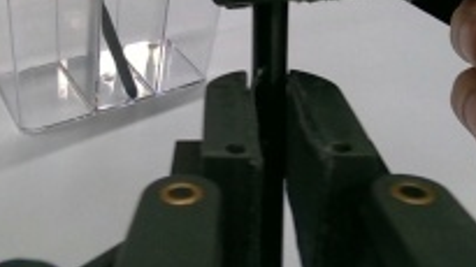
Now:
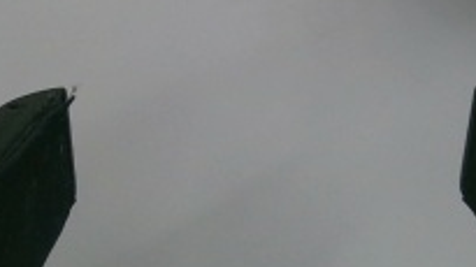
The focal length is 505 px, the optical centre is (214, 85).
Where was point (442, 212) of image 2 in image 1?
out of view
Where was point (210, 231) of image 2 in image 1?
out of view
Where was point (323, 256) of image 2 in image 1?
out of view
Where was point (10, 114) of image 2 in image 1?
on the gripper
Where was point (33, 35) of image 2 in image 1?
out of view
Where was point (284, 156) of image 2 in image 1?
out of view
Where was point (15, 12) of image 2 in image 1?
out of view
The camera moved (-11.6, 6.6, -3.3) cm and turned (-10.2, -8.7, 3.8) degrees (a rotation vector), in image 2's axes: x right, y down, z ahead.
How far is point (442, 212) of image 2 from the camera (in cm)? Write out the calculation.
In image 1: out of view, so can't triangulate
Estimated depth ~ 20.5 cm
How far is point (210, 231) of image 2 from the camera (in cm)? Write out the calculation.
In image 1: out of view, so can't triangulate
Estimated depth ~ 19.8 cm
